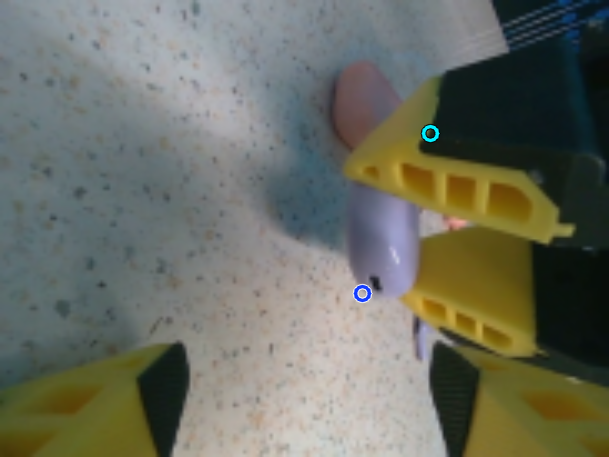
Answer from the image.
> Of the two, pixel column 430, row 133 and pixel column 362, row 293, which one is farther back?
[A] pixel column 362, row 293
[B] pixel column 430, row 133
[A]
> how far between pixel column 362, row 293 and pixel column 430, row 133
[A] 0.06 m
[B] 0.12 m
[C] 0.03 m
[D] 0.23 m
[B]
